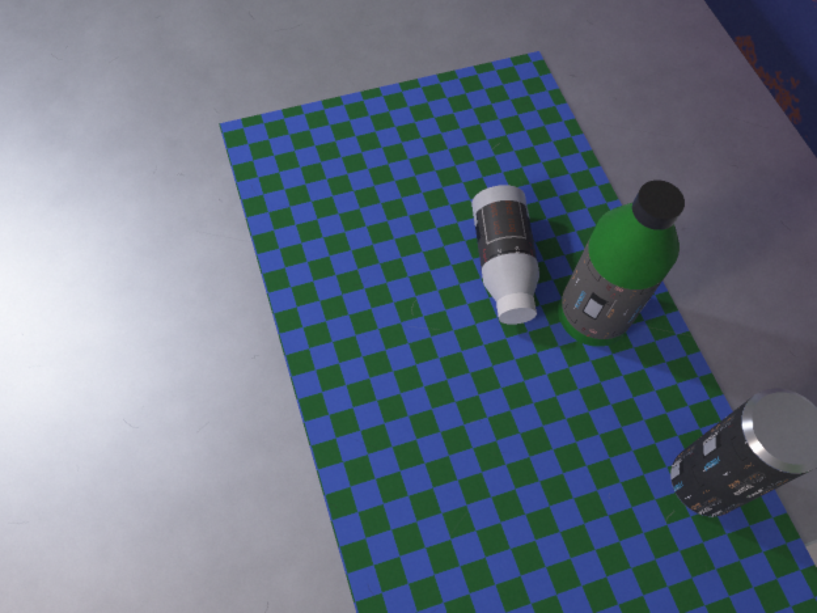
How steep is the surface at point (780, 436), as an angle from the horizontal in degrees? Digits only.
0

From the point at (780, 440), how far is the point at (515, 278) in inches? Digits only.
8.9

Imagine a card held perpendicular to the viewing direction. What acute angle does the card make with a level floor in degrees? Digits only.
26

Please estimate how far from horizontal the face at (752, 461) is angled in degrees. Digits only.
90

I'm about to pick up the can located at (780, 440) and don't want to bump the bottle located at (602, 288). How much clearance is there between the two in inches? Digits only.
3.9

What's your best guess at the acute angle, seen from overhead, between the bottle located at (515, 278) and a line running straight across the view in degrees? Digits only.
85

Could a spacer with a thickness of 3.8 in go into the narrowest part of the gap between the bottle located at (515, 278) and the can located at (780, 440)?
Yes.

